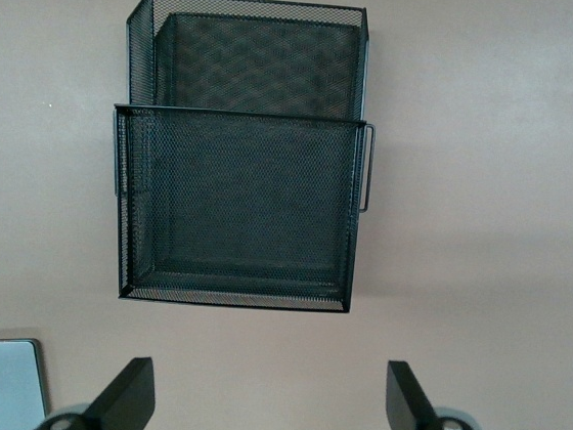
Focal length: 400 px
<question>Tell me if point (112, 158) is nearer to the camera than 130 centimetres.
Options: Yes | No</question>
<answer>Yes</answer>
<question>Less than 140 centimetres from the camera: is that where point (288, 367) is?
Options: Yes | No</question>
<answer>Yes</answer>
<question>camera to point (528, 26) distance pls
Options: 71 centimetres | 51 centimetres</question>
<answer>51 centimetres</answer>
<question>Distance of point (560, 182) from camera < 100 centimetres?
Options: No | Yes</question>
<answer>Yes</answer>
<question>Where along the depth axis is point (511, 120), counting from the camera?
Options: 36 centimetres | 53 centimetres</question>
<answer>53 centimetres</answer>
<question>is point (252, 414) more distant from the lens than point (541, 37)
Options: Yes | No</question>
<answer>Yes</answer>
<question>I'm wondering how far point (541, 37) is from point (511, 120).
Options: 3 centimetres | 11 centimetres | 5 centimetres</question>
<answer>11 centimetres</answer>
